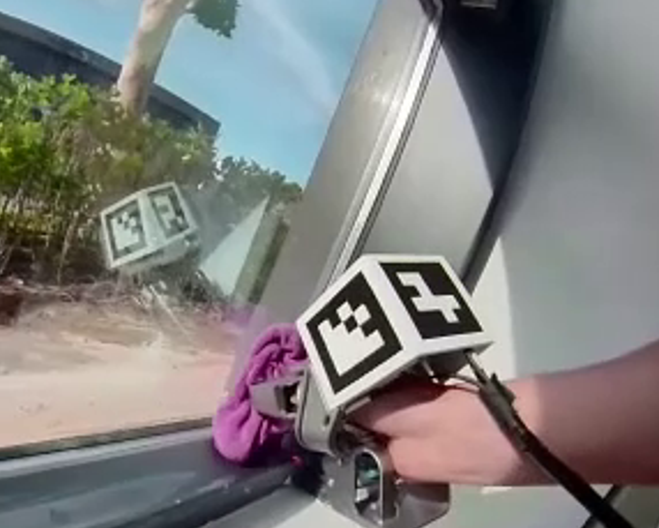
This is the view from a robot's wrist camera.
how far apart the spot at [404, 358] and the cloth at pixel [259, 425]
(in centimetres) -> approximately 18.7 cm
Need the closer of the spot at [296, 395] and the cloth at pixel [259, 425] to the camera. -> the spot at [296, 395]
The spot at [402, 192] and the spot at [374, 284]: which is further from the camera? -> the spot at [402, 192]
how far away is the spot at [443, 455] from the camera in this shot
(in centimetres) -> approximately 17.7 cm
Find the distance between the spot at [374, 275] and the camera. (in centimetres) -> approximately 18.7 cm
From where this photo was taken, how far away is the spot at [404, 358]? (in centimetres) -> approximately 16.5 cm
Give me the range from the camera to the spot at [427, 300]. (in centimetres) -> approximately 18.9 cm
